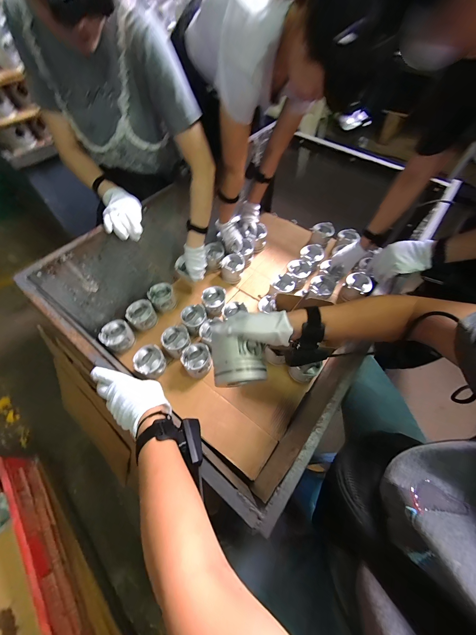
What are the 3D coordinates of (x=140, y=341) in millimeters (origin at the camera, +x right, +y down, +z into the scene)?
(-366, 89, 900)

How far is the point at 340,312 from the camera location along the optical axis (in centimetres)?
37.8

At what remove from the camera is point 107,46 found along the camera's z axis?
0.532m

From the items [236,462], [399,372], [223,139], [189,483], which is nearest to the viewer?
[189,483]

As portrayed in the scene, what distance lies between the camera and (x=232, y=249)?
1017 mm

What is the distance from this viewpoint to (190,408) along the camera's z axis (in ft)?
2.482

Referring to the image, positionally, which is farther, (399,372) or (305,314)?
(399,372)

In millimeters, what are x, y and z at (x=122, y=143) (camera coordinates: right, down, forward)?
(-335, -502, 691)

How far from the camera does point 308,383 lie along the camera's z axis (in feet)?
2.580

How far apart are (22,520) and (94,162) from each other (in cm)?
104.6

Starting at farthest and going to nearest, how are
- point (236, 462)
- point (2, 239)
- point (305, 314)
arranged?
point (2, 239) > point (236, 462) > point (305, 314)

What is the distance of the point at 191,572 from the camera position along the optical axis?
0.663 feet

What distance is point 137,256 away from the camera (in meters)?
0.791

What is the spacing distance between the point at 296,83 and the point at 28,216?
1.904 metres

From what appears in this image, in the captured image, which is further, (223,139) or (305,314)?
(223,139)

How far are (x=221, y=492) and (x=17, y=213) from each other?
7.026ft

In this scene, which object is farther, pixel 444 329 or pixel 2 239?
pixel 2 239

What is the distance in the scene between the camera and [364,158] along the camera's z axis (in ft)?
2.855

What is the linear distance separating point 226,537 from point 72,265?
0.713 m

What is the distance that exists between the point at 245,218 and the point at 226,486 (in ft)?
3.222

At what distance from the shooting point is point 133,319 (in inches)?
34.24

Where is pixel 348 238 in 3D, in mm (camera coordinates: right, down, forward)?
(480, -343, 1041)

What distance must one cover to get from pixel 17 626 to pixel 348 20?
1.673 m
